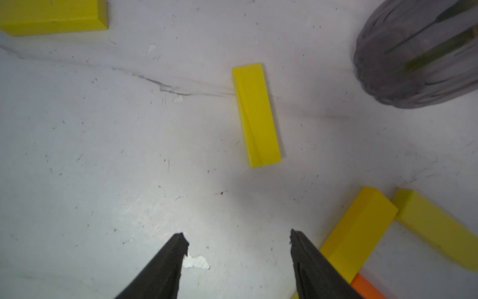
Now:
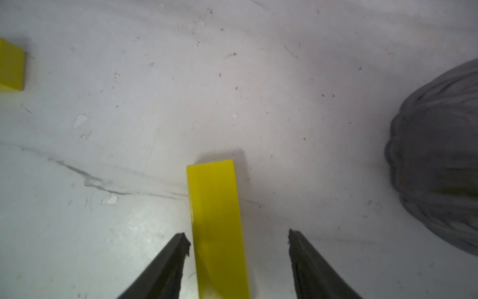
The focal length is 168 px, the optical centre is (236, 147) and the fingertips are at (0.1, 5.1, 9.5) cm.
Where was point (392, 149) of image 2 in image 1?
[356, 55]
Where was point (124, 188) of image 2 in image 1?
[187, 91]
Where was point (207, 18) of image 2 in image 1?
out of view
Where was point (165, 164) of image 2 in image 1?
[213, 74]
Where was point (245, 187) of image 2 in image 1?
[267, 87]
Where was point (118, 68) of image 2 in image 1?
[174, 12]
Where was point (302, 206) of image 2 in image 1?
[304, 97]
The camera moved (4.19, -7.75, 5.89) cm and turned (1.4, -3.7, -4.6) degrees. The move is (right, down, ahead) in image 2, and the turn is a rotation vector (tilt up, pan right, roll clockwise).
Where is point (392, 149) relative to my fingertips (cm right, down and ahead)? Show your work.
Same point in image 1: (356, 55)
Lens distortion: small, but non-square pixels can throw off triangulation
Depth ≈ 11.2 cm
Right of the camera = (x - centre x) * depth / focal length = (392 - 236) * 11.2 / 168 = 10.4 cm
Down from the camera = (y - centre y) * depth / focal length = (149 - 147) * 11.2 / 168 = 0.1 cm
From the fingertips = (right, down, depth) - fingertips = (10.4, 0.1, 11.2) - (0.1, 5.1, 9.5) = (10.3, -5.0, 1.7) cm
Would closing now pinch that exact spot? no
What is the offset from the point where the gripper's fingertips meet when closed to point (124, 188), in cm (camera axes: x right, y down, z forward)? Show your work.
Same point in image 1: (187, 91)
Lens distortion: small, but non-square pixels can throw off triangulation
Depth ≈ 11.3 cm
Right of the camera ≈ -7.6 cm
Down from the camera ≈ 2.6 cm
From the fingertips = (right, down, depth) - fingertips = (-7.6, 2.6, 11.3) - (0.1, 5.1, 9.5) = (-7.7, -2.5, 1.8) cm
Would closing now pinch that exact spot? no
